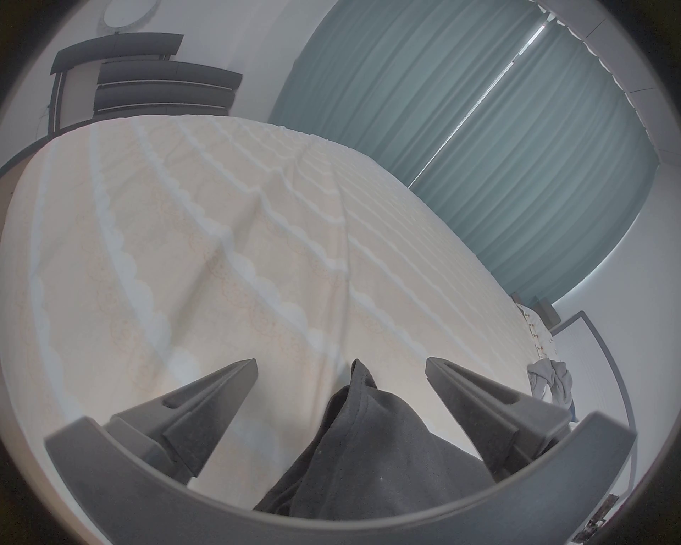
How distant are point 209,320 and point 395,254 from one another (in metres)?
0.269

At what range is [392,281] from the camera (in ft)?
0.792

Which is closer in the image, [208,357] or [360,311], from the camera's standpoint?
[208,357]

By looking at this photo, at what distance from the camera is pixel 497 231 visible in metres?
1.176

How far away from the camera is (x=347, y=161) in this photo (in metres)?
0.600

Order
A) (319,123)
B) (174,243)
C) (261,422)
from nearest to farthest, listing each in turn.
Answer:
(261,422) → (174,243) → (319,123)

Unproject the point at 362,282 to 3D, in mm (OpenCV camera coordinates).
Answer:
(25, 11, 205)

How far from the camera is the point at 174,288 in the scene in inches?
3.67

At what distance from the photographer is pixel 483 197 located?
1.132 m

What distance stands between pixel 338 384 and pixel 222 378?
83 mm

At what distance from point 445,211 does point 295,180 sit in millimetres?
1441

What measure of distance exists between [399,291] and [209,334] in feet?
0.702

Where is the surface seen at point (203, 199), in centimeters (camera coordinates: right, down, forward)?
(-13.9, -7.5, 15.4)

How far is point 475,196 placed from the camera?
115.8 cm

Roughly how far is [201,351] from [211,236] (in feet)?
0.300

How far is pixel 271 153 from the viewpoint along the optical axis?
0.310 meters

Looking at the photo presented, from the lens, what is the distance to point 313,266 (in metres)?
0.179

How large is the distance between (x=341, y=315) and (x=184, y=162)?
0.269m

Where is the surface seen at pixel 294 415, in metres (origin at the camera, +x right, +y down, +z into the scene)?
(-0.028, 0.087, 0.093)

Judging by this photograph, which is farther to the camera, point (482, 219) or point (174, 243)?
point (482, 219)

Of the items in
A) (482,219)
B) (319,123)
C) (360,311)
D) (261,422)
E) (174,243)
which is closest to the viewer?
(261,422)

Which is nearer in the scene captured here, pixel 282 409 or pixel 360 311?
pixel 282 409

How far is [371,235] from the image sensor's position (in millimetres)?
293
